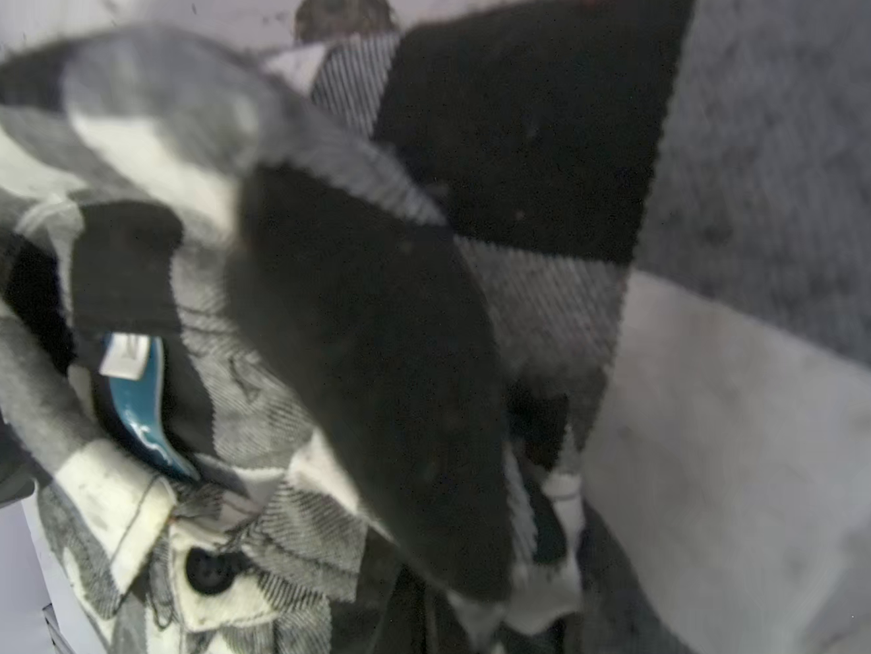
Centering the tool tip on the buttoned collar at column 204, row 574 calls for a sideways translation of 4.9 cm to the left.
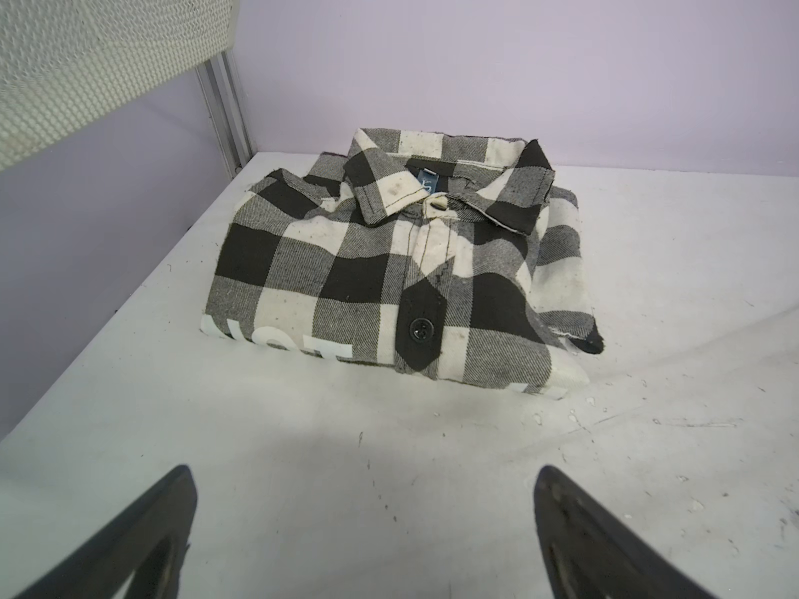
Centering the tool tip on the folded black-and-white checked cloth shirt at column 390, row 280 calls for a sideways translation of 1.4 cm to the right.
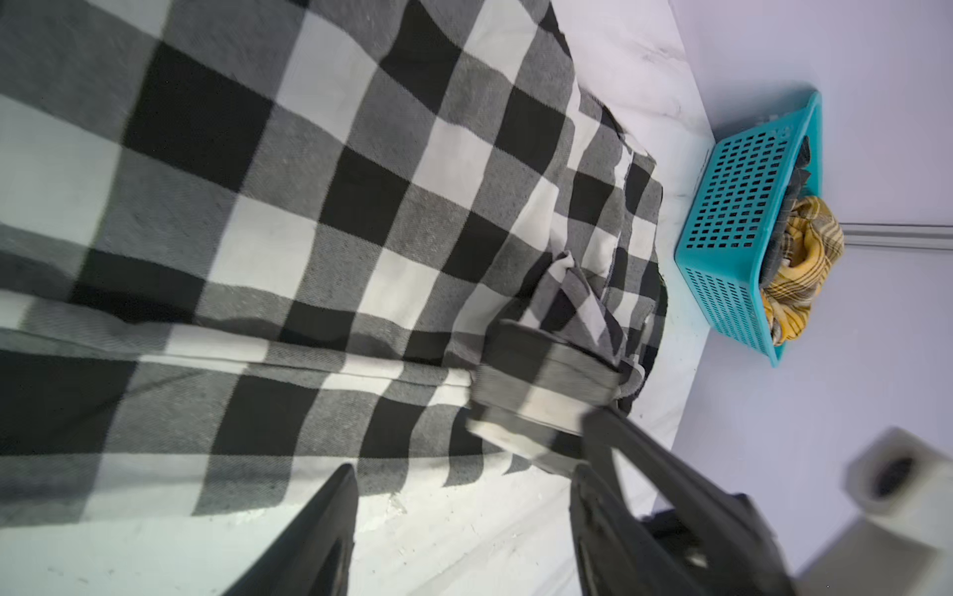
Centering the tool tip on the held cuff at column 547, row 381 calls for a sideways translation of 4.1 cm to the right.
